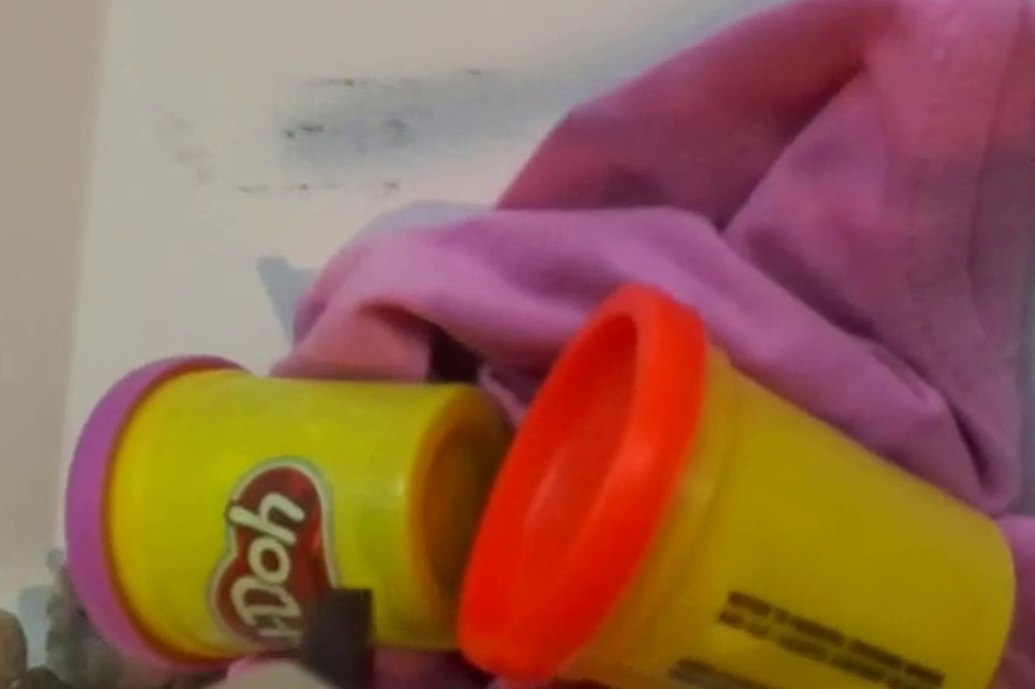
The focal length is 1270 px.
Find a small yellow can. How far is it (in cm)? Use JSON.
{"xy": [725, 568], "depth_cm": 13.5}
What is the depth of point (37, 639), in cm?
33.4
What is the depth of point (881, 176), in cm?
15.0
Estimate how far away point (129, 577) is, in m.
0.188
